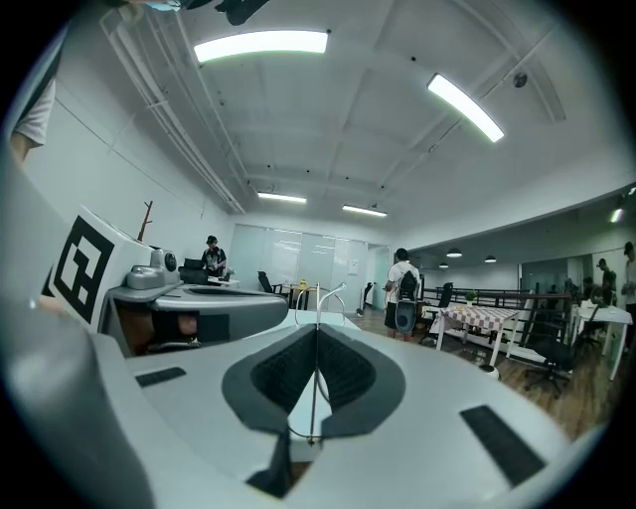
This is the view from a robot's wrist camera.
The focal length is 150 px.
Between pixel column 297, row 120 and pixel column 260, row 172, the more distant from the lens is pixel column 260, row 172.
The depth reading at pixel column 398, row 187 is 11.7 feet.
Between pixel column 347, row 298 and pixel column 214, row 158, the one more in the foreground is pixel column 214, row 158.
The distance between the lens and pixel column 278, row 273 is 13.6 feet.
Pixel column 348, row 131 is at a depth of 7.3 feet.
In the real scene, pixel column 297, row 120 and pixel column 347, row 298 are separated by 14.7 feet, point to point.
